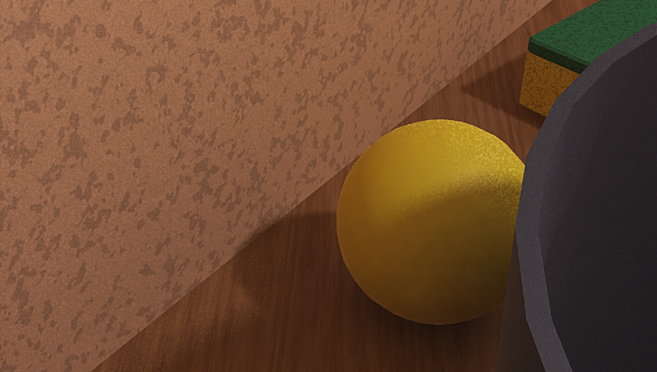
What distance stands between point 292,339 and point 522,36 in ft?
0.69

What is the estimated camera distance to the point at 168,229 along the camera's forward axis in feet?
0.86

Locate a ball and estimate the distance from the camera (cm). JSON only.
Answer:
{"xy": [431, 221], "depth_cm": 23.8}

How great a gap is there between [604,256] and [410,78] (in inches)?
6.55

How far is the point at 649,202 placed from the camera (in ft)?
0.66

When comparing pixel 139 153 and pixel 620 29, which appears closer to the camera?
pixel 139 153

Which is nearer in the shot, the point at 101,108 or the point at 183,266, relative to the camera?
the point at 101,108

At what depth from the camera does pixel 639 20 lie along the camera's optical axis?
0.37 meters

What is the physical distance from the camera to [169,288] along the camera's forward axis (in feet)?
0.90

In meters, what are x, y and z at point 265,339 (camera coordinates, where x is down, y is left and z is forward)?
(0.043, 0.018, 0.268)

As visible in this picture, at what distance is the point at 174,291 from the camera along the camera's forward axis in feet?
0.91

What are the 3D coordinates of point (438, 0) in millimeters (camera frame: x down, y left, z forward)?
(-68, -40, 349)

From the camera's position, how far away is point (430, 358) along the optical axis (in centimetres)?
26.3

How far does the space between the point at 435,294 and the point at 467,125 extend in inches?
1.86

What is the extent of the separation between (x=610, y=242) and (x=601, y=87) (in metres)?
0.05

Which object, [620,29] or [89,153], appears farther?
[620,29]

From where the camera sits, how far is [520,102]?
0.37 m

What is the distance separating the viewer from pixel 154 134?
0.24 metres
